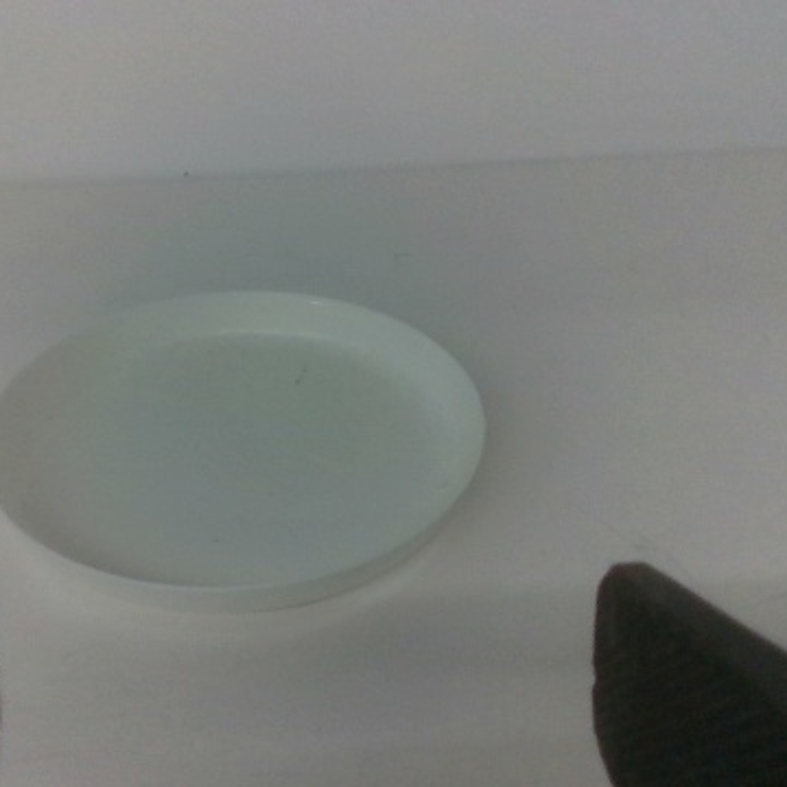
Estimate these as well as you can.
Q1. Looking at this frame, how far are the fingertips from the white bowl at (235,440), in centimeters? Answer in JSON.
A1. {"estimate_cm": 27.3}

